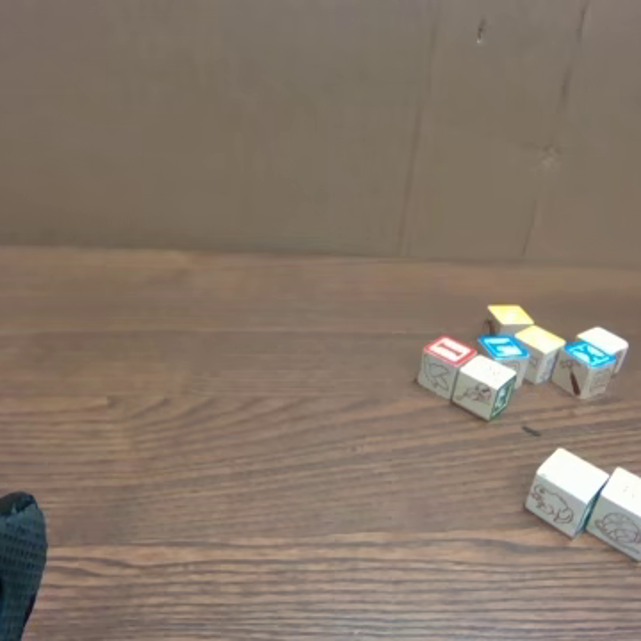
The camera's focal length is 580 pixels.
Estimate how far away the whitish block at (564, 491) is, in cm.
32.3
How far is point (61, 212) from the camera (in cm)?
58.3
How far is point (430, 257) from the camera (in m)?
0.646
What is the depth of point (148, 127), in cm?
55.2
